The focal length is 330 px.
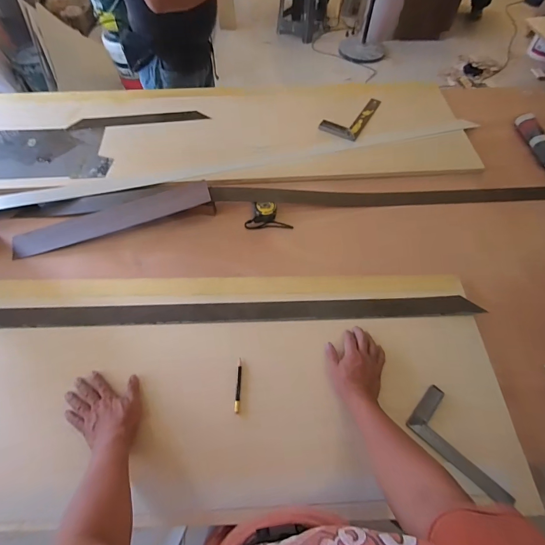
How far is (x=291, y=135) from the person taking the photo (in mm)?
1071

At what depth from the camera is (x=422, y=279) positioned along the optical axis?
813mm

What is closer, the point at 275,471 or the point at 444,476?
the point at 444,476

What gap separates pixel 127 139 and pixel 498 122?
1250 millimetres

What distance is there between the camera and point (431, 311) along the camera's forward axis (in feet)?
2.56

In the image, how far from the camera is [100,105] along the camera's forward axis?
3.676ft

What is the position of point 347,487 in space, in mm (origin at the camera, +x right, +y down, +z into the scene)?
(127, 364, 560)

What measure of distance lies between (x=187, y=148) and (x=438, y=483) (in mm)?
1028

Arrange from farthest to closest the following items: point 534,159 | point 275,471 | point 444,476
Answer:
1. point 534,159
2. point 275,471
3. point 444,476

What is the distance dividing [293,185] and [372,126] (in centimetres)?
38.2

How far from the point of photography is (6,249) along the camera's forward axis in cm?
84.3

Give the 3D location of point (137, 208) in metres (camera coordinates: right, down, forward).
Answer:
(-0.367, -0.175, 0.886)

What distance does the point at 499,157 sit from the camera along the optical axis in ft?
3.51

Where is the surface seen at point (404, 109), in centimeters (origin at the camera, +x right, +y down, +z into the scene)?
(46.4, -57.1, 114.5)

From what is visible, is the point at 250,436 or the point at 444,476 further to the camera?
the point at 250,436

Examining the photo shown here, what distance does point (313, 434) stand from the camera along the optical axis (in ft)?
1.97

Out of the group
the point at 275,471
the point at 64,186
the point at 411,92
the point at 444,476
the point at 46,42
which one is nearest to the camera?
the point at 444,476

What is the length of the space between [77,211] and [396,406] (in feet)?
2.97

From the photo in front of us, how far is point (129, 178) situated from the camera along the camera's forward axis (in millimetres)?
960

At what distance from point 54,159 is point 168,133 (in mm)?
347

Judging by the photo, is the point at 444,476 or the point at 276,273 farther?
the point at 276,273

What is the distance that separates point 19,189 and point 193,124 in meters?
0.54

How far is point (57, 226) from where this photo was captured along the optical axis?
84.8cm
